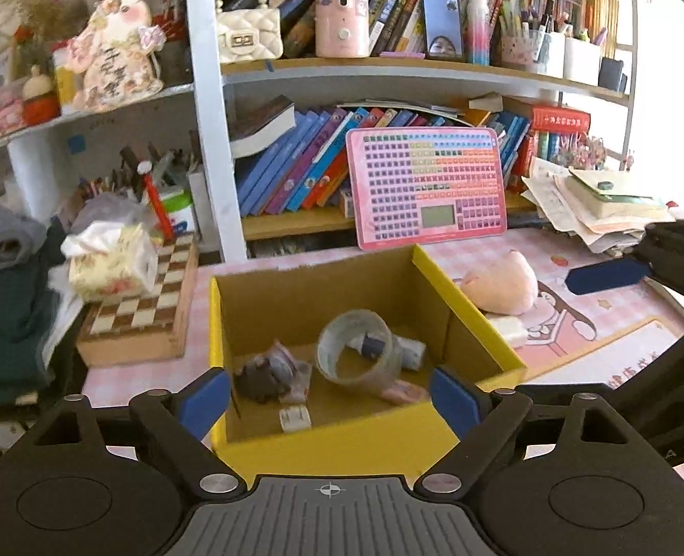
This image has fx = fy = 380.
From where the camera sits, does point [305, 300] lie nearer than point [380, 103]?

Yes

From where the camera sits, does point [176, 303] lie nearer than point [446, 303]?

No

From where the camera sits, does point [370, 466] lie nearer than point [164, 265]?

Yes

What distance is there between point [164, 265] and point [380, 103]? Give it in cm. No need to be exact.

48cm

What is the Euclidean distance between point [370, 466] and point [176, 303]? Give it in cm. No need to be exact.

33cm

Straight-line distance, point [305, 300] to point [446, 303]? Give it in cm. No need to be exact.

16cm

